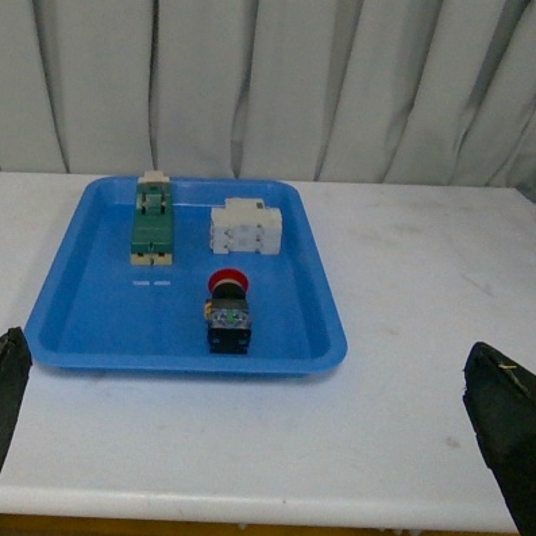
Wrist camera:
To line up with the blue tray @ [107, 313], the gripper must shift left.
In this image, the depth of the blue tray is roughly 51 cm.
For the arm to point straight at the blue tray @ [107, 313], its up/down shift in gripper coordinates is 26 cm down.
